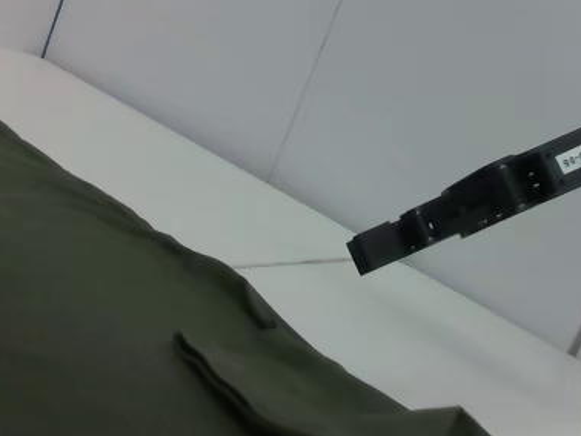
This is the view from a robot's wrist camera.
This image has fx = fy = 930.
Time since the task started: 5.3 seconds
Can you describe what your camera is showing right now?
A dark green cloth with some folds fills the lower left, lying on a white surface. Pale grey panels with thin seams stand behind it, and a black gripper part with a white label reaches in from the right.
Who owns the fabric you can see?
I can't tell from the photo.
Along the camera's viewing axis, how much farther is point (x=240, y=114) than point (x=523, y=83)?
about 17.7 cm
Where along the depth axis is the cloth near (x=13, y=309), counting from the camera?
about 49.2 cm
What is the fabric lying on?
The fabric is lying on a white surface.
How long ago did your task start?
The task started 5.3 seconds ago.
